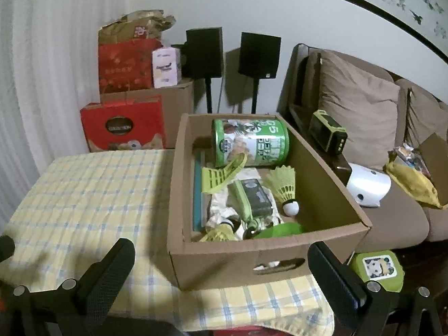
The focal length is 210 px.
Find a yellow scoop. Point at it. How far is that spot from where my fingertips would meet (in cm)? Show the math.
Where the fingertips would meet: pixel (222, 237), depth ≈ 12.9 cm
Yellow scoop: pixel (223, 172), depth ≈ 40.2 cm
Ahead = object depth - fingertip depth = 40.2 - 12.9 = 27.3 cm
Right of the fingertips ≈ 0.4 cm
Down from the fingertips ≈ -5.2 cm
Total distance = √(ahead² + right² + down²) = √(27.3² + 0.4² + (-5.2)²) = 27.8 cm
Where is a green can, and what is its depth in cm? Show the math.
Pixel: (251, 141)
Opposite edges: (250, 120), (251, 167)
Size in pixels = √((251 - 250)² + (167 - 120)²) = 47 px
True size ≈ 9.4 cm
Depth = focal length × true size / size in pixels = 210 × 9.4 / 47 = 42.0 cm
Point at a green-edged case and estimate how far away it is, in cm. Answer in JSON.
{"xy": [254, 197], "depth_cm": 31.4}
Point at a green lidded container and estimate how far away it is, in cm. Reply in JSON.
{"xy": [379, 268], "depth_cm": 53.9}
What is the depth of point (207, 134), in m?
0.492
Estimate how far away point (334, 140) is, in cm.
53.1
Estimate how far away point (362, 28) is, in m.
0.784
